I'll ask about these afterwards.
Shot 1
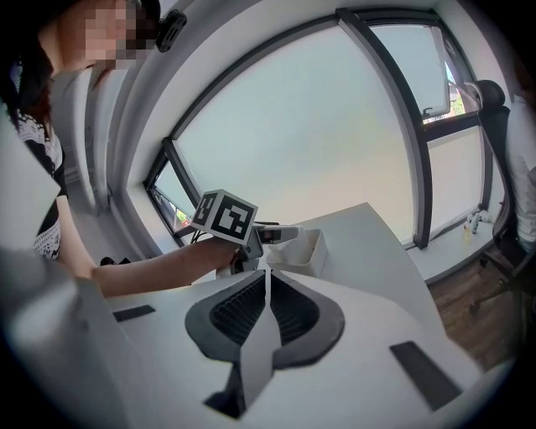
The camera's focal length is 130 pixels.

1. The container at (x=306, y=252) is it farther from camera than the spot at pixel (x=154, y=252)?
no
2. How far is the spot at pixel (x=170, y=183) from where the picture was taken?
It's roughly 123.8 cm from the lens.
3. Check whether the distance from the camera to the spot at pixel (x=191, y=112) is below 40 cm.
no
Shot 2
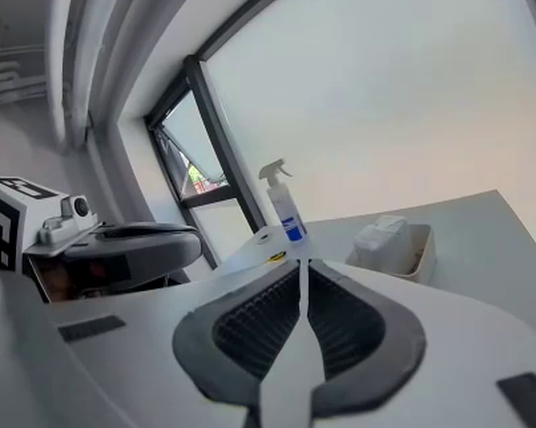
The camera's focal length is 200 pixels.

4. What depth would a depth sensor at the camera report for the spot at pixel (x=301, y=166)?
It's about 99.7 cm away.
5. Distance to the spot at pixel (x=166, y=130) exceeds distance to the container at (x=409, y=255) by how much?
137.7 cm behind.
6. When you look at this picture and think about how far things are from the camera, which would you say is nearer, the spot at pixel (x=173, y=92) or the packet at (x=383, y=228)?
It looks like the packet at (x=383, y=228) is nearer.
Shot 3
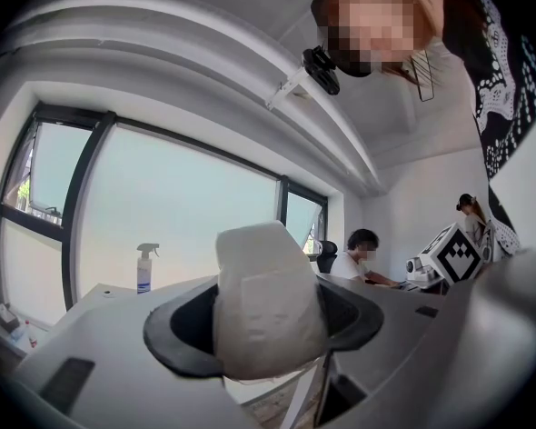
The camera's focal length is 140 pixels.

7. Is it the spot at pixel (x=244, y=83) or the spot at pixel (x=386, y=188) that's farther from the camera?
The spot at pixel (x=386, y=188) sits farther back.
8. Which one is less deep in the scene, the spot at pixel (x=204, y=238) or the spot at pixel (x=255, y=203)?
The spot at pixel (x=204, y=238) is in front.
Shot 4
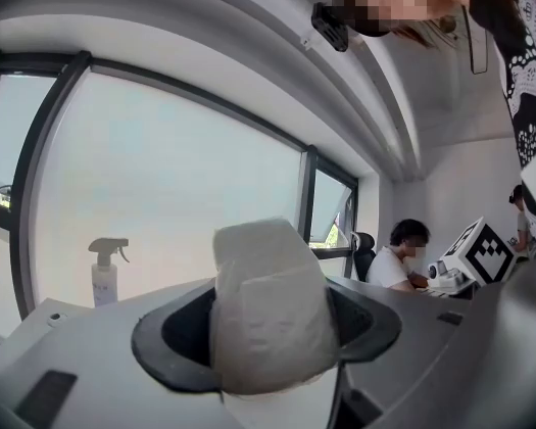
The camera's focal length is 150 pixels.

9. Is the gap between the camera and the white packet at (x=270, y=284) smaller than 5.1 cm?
no
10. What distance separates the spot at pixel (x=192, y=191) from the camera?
It's about 75.4 cm away.
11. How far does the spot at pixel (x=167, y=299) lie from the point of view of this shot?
About 7.2 cm from the camera.
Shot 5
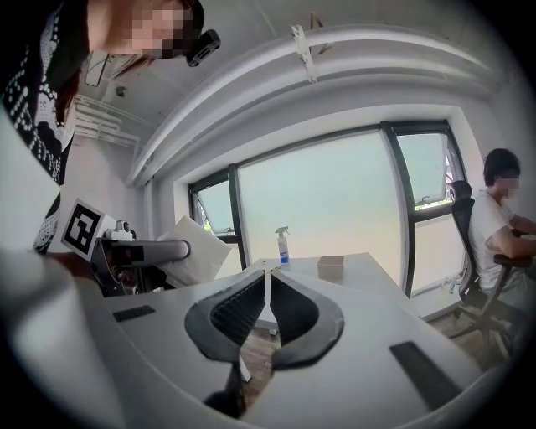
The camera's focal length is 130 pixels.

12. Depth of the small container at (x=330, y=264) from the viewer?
That's 51.7 cm.
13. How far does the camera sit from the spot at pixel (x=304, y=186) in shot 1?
Somewhere near 80.5 cm.
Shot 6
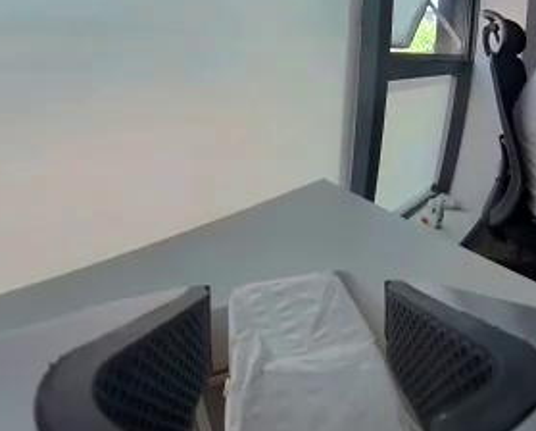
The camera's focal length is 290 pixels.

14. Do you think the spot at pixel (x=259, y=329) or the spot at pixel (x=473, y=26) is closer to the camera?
The spot at pixel (x=259, y=329) is closer to the camera.
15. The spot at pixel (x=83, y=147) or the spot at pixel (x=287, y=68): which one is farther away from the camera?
The spot at pixel (x=287, y=68) is more distant.
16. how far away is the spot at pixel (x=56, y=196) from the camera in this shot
Approximately 53.7 cm.
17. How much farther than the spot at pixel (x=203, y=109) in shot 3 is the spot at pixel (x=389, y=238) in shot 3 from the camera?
The spot at pixel (x=389, y=238) in shot 3 is 124.2 cm farther back.
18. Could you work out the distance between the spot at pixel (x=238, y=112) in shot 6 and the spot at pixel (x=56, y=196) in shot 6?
Roughly 44.8 cm.
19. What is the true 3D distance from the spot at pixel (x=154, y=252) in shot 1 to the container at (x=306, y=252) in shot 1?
About 187.3 cm, straight-line.
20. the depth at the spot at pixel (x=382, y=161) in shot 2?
That's 74.1 cm.
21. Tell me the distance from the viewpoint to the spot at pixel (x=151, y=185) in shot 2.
169.4 cm.
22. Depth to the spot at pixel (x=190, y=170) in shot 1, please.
104.0 cm.
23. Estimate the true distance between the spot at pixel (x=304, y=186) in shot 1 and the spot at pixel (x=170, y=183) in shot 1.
146.0 cm or so.
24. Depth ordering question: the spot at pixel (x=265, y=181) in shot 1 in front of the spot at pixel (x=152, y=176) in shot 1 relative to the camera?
yes
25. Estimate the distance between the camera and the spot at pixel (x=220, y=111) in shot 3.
It's roughly 76.8 cm from the lens.
